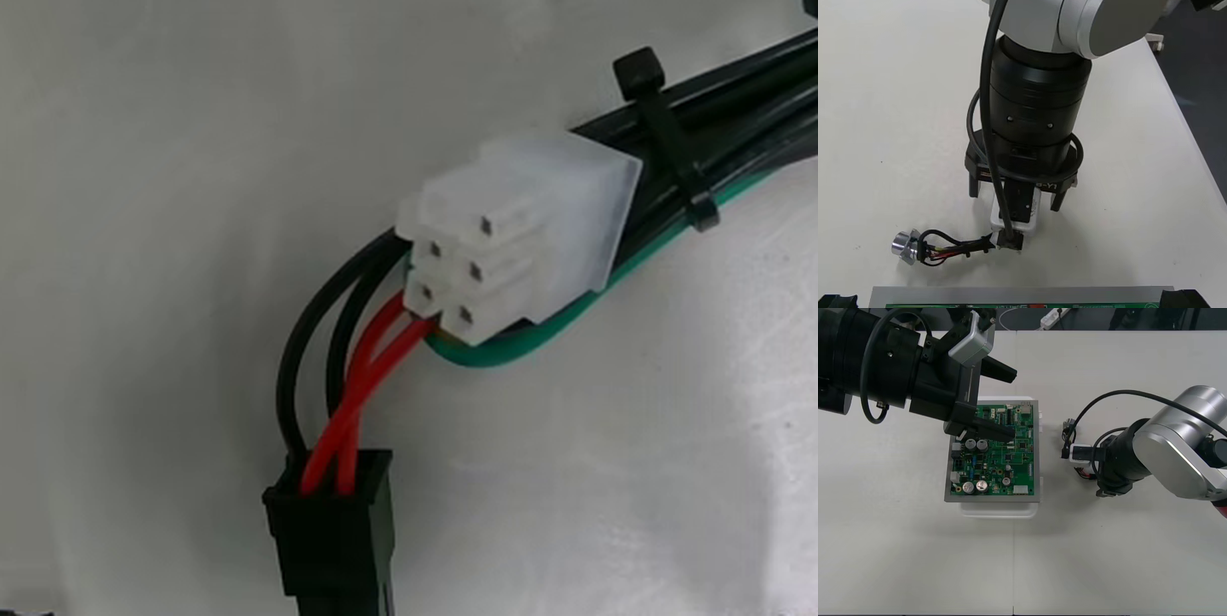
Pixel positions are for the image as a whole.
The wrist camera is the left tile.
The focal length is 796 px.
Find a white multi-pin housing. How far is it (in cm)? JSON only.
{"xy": [515, 235], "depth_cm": 6.3}
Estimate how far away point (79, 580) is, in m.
0.110
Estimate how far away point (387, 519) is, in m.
0.105
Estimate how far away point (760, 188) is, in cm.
9.9
